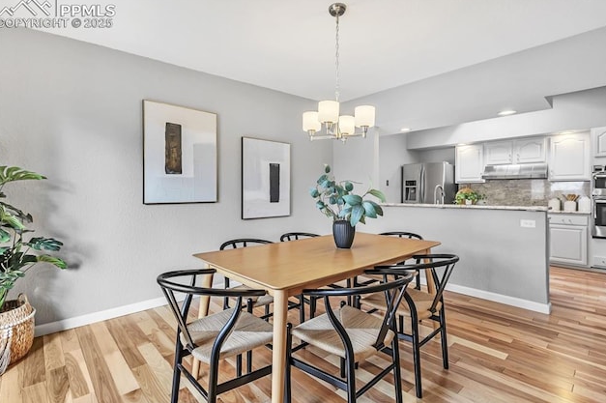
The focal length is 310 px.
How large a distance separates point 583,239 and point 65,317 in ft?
20.9

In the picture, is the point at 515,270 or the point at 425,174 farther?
the point at 425,174

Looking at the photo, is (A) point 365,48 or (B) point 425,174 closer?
(A) point 365,48

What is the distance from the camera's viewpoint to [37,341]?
244 cm

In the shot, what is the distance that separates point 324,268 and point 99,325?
2307 mm

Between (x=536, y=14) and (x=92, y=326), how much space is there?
445 cm

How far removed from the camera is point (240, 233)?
12.4 ft

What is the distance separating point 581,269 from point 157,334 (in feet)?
18.5

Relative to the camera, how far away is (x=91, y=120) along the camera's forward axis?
9.00ft

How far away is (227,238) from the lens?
12.1 feet

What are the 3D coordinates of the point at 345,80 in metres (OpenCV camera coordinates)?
(0.51, -1.45, 3.65)

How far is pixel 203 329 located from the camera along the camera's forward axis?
1.65m

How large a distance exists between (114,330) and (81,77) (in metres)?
2.22

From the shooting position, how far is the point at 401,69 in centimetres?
332

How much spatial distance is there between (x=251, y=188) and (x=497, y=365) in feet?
9.64

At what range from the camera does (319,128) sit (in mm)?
2514

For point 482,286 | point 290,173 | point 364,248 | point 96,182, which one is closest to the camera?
point 364,248

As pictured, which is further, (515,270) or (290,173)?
(290,173)

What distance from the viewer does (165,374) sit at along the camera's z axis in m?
2.01

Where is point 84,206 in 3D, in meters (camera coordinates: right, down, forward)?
(-1.94, 0.04, 2.72)

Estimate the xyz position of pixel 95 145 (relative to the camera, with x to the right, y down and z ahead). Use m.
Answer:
(-1.88, -0.51, 2.77)

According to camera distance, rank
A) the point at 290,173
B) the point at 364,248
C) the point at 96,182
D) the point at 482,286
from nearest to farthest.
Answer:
the point at 364,248
the point at 96,182
the point at 482,286
the point at 290,173

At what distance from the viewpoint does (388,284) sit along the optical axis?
1.36 meters
